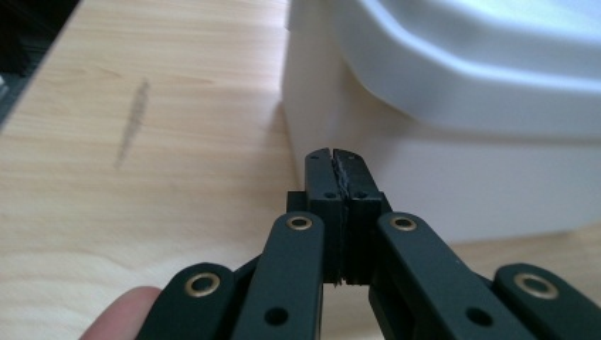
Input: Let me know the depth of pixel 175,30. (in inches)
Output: Approx. 11.9 inches.
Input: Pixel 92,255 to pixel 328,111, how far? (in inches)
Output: Approx. 5.5 inches.
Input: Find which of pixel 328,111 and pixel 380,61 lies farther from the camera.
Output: Pixel 328,111.
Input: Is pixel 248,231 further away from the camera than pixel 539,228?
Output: No.
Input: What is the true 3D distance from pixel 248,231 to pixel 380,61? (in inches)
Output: Approx. 5.2 inches.
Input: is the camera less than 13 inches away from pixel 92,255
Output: Yes.
